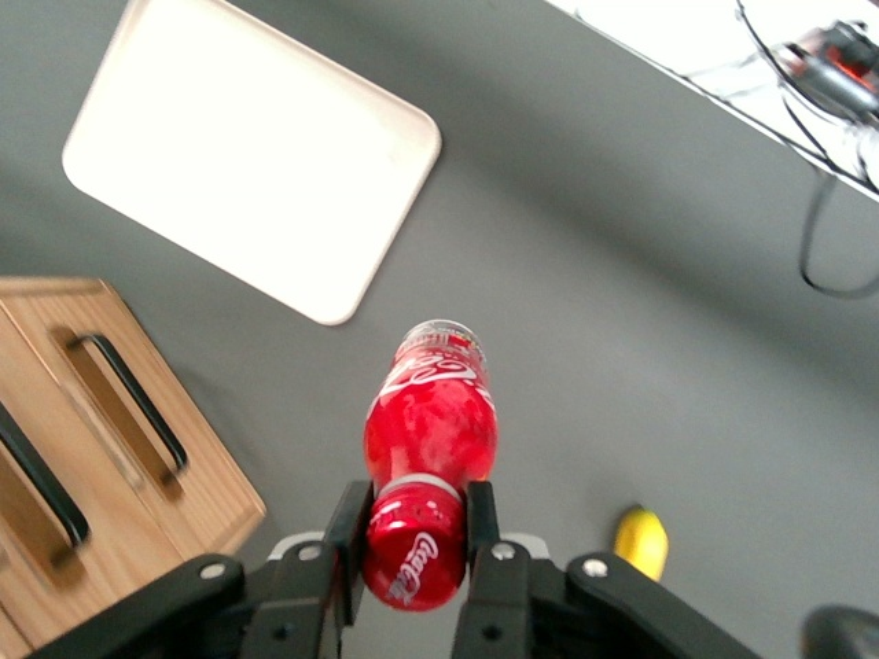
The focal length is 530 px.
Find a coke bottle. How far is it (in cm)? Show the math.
Location: (427, 427)
Edge pixels: (367, 465), (491, 466)
Size in the image = sqrt((491 - 367)^2 + (466 - 465)^2) = 124 px
Real size ≈ 4.0 cm
Distance from the camera = focal length * real size / size in the image = 530 * 4.0 / 124 = 17.1 cm
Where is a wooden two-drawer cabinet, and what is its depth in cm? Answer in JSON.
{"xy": [83, 468], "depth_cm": 44.4}
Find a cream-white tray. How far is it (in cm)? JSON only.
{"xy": [249, 153], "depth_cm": 60.8}
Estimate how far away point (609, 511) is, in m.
0.644
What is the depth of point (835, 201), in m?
0.600
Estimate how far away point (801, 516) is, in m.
0.639
